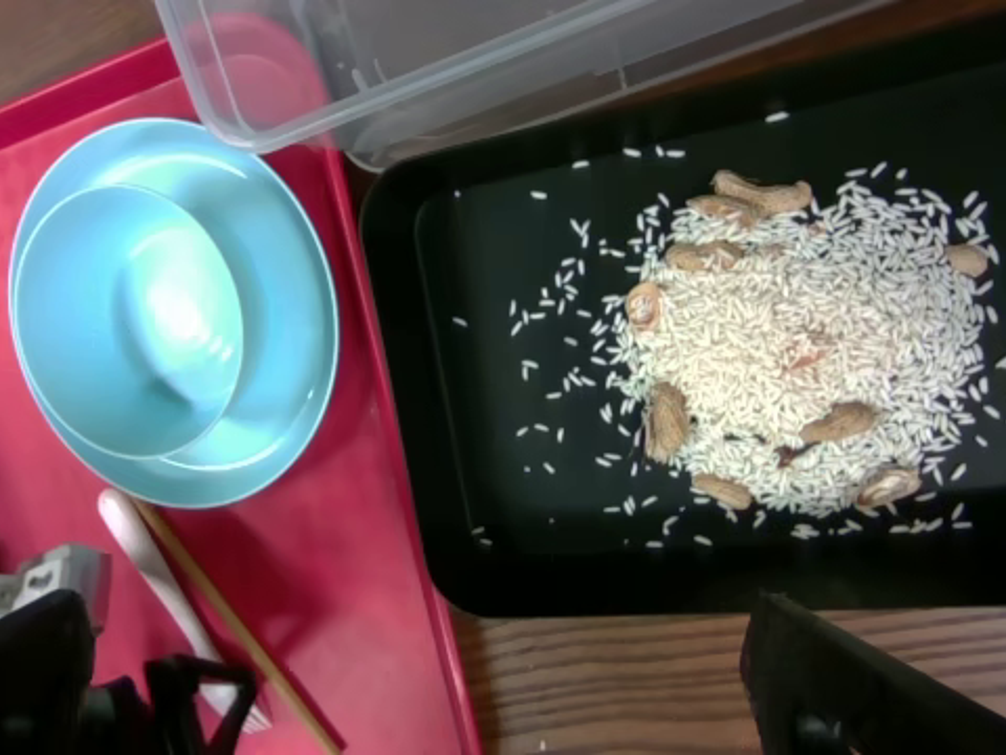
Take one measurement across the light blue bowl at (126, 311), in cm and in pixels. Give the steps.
True size ~ 12.2 cm
Edges: (100, 187), (154, 456)
Apparent size = sqrt((154 - 100)**2 + (456 - 187)**2) = 274 px
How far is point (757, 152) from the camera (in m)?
0.251
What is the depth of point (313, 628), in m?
0.353
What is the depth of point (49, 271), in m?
0.314
